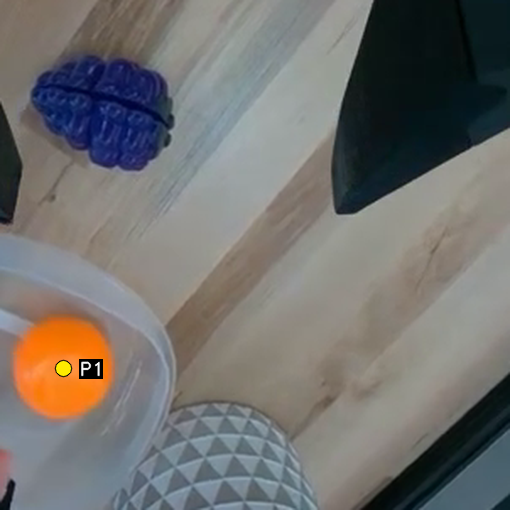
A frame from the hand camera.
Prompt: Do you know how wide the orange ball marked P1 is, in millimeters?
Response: It measures about 51 millimeters.

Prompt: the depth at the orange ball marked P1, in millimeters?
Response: 281 millimeters or so.

